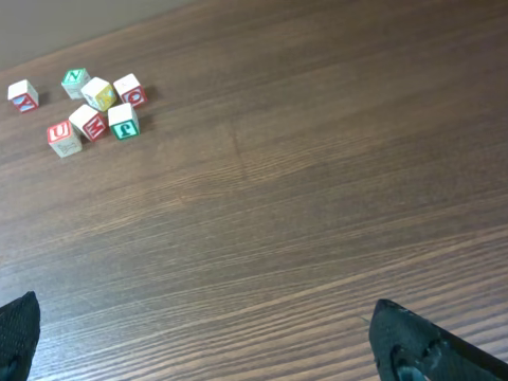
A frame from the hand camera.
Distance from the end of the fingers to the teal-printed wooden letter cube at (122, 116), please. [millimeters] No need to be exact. 362
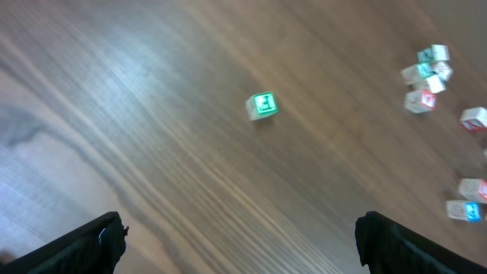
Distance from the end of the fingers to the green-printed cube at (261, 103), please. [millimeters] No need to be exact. 252
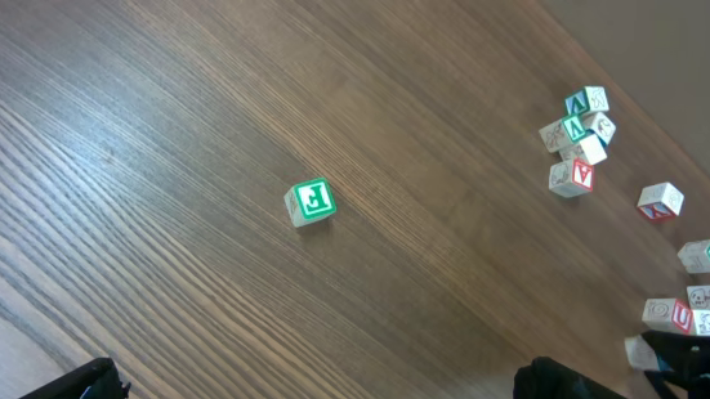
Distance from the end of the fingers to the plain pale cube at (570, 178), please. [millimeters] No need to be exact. 437
